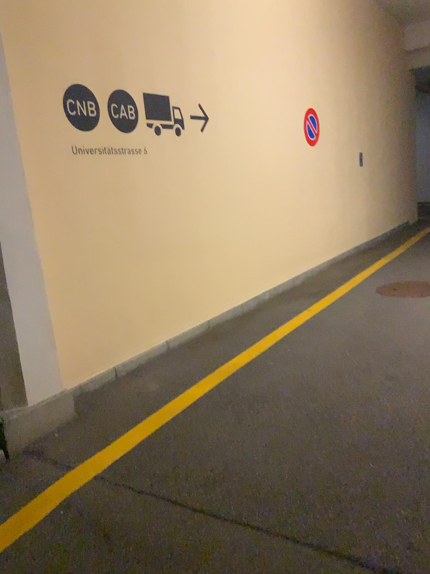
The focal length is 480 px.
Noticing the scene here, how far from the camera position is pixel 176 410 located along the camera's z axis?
3.09m

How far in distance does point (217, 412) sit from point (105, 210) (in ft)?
5.79

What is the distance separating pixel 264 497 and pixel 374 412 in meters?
0.98

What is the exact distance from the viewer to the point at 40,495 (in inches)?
93.9

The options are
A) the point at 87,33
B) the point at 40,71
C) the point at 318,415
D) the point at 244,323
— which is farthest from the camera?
the point at 244,323

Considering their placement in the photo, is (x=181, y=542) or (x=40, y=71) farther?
(x=40, y=71)

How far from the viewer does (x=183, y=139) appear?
4414 millimetres

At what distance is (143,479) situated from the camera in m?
2.42

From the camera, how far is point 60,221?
11.0 ft

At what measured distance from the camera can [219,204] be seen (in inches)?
192

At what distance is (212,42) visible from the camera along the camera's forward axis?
15.6 ft

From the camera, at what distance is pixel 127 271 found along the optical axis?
3918mm

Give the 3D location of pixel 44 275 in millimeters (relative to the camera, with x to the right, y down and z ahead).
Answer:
(-1163, -34, 3266)

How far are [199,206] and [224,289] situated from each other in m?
0.92

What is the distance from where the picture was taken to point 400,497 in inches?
81.8

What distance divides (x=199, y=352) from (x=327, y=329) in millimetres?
1203

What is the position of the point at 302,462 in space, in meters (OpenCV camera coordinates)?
(0.45, 0.91, 2.40)

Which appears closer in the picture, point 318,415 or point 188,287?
point 318,415

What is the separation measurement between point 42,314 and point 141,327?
121 cm

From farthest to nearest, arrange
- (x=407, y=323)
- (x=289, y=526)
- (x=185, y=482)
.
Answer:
(x=407, y=323)
(x=185, y=482)
(x=289, y=526)

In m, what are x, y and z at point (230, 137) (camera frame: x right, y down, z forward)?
(0.17, -1.51, 4.98)

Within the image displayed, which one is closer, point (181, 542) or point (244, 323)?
point (181, 542)

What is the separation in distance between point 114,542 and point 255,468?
746mm
